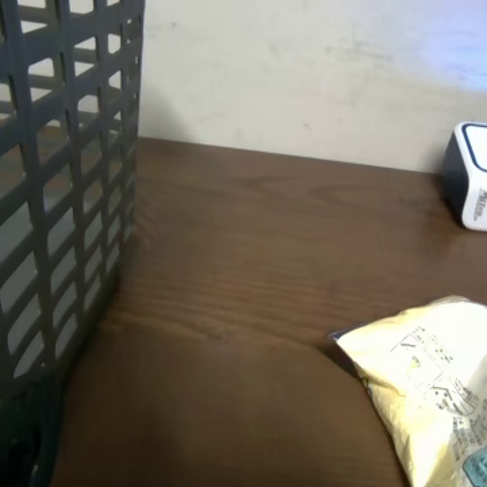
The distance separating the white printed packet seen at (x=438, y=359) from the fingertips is 8 in.
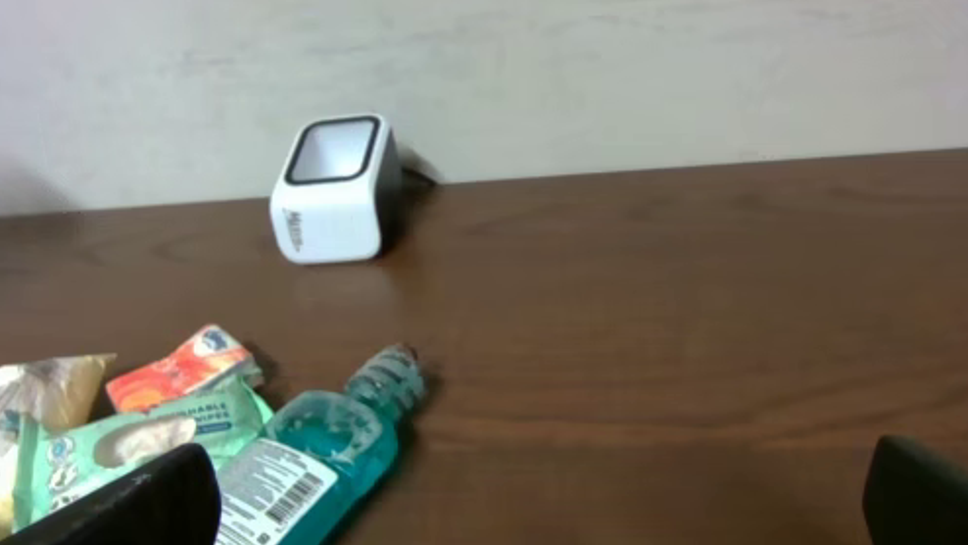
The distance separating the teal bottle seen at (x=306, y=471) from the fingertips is 8 in.
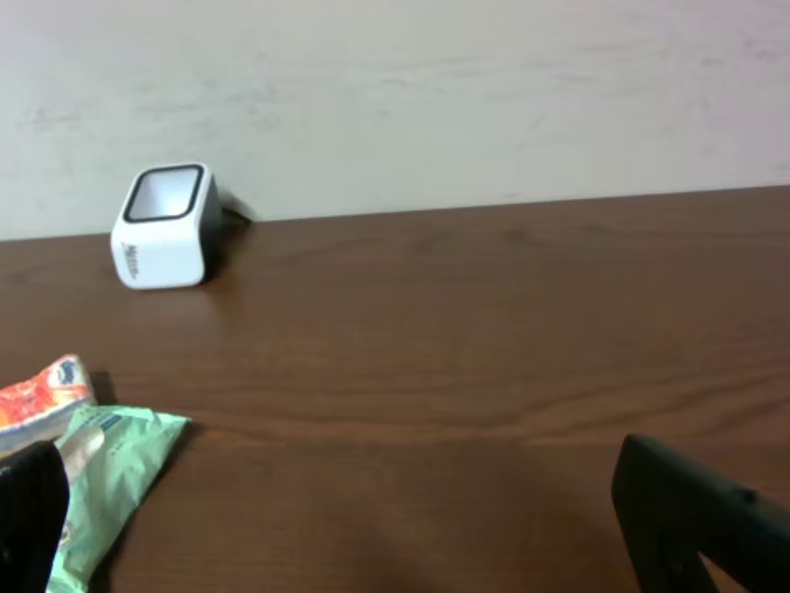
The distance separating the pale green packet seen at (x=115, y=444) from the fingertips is 10 in.
